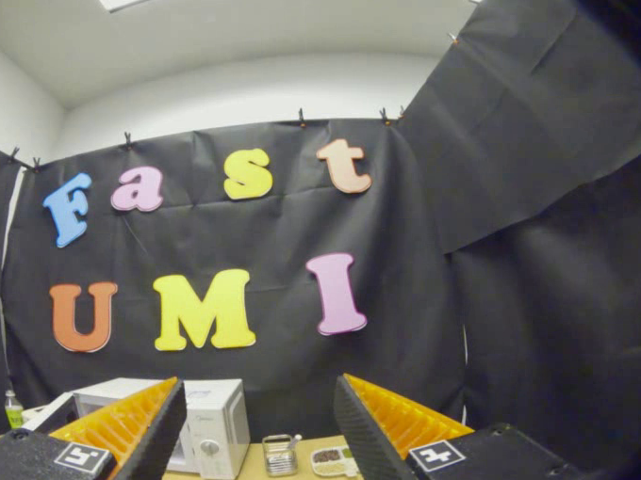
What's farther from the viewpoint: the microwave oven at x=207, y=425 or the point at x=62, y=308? the point at x=62, y=308
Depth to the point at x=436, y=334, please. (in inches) 39.0 inches
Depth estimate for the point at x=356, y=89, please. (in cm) 200.3 centimetres
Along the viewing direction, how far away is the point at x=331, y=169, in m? 1.199 metres
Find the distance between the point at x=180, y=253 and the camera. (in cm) 99.2 centimetres
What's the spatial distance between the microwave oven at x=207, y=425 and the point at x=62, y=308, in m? 0.838 metres
